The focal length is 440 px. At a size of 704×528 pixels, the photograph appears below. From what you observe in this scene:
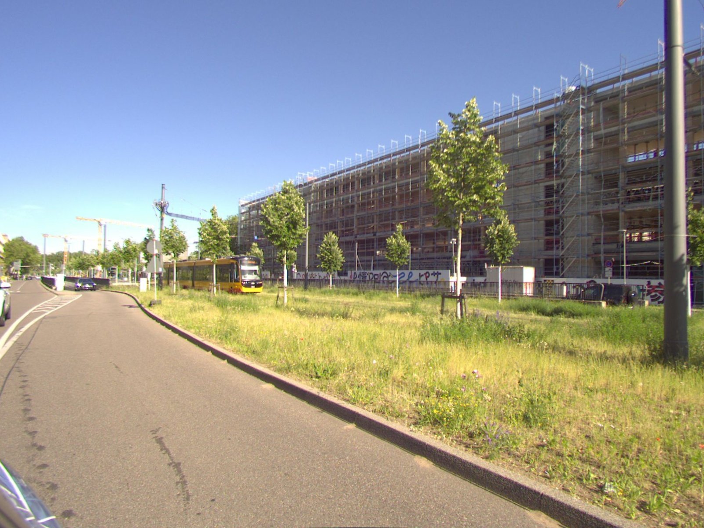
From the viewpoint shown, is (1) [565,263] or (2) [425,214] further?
(2) [425,214]

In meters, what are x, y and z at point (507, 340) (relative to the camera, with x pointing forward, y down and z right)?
(9.60, 1.63, 3.42)

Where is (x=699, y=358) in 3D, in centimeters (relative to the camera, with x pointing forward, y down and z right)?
(742, 157, 595)

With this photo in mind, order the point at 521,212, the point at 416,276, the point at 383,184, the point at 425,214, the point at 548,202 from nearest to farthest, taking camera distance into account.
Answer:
the point at 548,202
the point at 521,212
the point at 416,276
the point at 425,214
the point at 383,184

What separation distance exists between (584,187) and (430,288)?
62.9 ft

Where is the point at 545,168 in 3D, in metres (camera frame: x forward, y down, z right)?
(47.95, -10.26, 21.33)

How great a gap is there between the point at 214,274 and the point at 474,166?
20.3m

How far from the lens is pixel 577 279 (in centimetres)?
4018

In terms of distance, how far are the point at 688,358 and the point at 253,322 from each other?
9757 mm

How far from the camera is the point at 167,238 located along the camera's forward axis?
3631cm

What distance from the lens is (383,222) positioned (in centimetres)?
6908

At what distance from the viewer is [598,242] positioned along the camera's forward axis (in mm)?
43573

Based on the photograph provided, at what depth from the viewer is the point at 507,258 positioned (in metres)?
28.7

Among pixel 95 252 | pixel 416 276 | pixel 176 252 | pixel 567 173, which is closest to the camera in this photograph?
pixel 176 252

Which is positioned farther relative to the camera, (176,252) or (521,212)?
(521,212)

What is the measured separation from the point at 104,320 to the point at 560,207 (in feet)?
137

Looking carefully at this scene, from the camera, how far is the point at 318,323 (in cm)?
1318

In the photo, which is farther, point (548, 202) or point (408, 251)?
point (548, 202)

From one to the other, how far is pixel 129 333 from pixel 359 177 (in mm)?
67582

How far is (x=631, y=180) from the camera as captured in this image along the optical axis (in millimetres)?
43960

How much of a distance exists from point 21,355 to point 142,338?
8.63ft

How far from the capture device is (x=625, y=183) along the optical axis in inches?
1585

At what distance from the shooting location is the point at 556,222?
4908 cm
